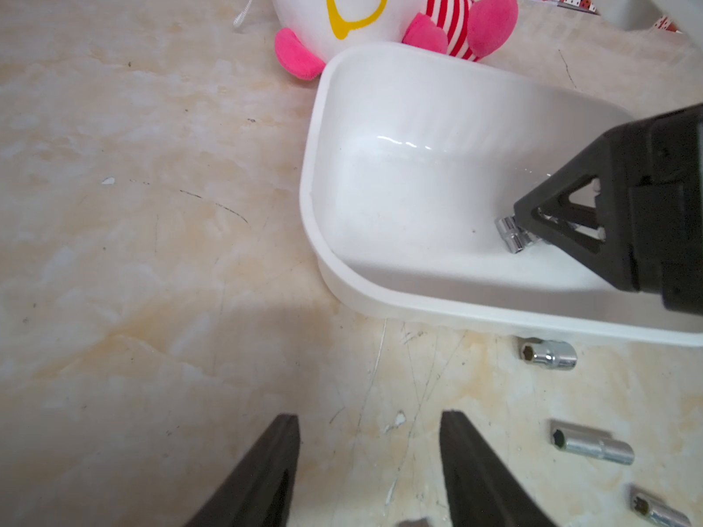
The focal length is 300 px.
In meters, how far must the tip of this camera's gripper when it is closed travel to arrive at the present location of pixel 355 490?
0.079

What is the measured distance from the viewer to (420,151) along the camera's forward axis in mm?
239

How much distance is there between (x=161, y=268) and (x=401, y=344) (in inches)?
5.82

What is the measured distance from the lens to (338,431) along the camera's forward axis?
0.522 ft

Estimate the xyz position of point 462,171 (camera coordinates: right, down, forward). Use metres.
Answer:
(0.092, -0.071, 0.239)

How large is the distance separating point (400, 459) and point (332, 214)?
0.144 metres

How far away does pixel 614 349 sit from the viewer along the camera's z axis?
0.663 feet

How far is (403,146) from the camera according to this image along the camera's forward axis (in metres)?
0.238

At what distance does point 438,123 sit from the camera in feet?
0.741

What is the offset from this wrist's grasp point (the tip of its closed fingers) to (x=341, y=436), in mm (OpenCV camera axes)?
(-10, 36, 63)

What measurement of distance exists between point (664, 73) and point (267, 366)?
593 millimetres

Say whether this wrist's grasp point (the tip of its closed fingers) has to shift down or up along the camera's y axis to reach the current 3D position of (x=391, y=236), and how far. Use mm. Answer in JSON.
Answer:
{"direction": "up", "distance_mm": 67}

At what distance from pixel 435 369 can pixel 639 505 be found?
138 mm

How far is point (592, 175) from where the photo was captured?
13.8 cm

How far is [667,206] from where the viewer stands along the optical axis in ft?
0.345

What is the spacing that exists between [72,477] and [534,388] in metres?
0.244

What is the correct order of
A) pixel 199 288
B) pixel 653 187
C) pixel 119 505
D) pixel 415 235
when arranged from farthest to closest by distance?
1. pixel 415 235
2. pixel 199 288
3. pixel 119 505
4. pixel 653 187

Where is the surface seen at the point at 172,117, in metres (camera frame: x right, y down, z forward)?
(-0.129, -0.099, 0.222)

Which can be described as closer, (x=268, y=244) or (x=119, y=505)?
(x=119, y=505)

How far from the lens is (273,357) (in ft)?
0.554

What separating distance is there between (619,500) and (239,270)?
25.8 cm

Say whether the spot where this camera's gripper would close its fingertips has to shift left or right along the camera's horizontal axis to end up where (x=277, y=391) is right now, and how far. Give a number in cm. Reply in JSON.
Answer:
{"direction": "left", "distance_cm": 4.5}

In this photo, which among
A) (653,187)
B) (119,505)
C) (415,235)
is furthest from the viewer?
(415,235)

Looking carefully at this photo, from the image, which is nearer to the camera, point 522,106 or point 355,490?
point 355,490

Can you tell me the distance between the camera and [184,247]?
7.32 inches

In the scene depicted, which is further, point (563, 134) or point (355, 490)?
point (563, 134)

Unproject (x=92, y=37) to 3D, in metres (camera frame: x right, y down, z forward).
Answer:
(-0.201, -0.165, 0.241)
